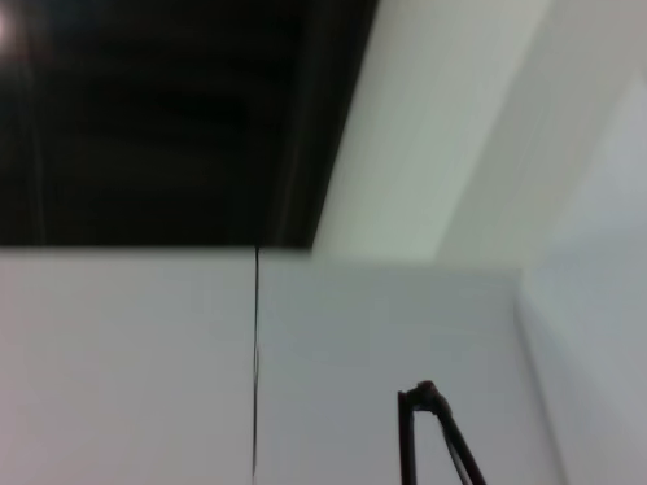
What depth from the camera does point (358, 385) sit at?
2.928 ft

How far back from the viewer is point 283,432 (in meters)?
0.840

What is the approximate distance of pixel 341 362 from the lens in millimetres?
914

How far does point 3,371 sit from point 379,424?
405 mm

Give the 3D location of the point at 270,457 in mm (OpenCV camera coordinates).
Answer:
(-55, 223, 819)

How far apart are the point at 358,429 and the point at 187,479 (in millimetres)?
186

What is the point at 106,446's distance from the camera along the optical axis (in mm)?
807

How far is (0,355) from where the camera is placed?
86.6 cm

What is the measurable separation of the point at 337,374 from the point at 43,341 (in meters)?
0.328

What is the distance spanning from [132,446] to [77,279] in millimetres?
241

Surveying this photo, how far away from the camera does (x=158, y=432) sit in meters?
0.825

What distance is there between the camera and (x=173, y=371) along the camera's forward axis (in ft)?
2.886

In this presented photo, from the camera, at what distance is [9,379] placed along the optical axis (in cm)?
84.7

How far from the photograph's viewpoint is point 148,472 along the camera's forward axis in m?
0.793

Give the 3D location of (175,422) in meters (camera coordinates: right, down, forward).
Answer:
(-0.155, 0.189, 0.836)

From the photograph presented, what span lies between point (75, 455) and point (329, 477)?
0.255 m

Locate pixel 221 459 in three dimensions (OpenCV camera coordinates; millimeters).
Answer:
(-105, 223, 812)
